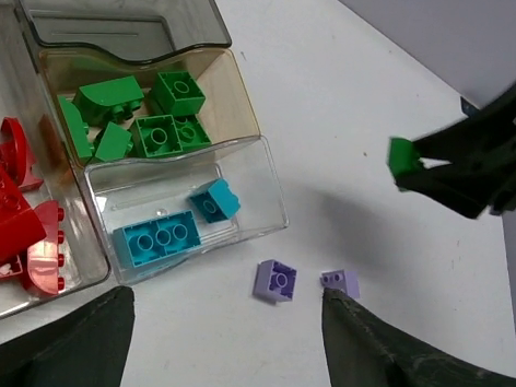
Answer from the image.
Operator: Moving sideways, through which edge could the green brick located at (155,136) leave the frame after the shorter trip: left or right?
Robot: Left.
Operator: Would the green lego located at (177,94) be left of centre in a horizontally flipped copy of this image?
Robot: No.
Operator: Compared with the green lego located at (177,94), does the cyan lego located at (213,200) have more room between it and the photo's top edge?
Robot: Yes.
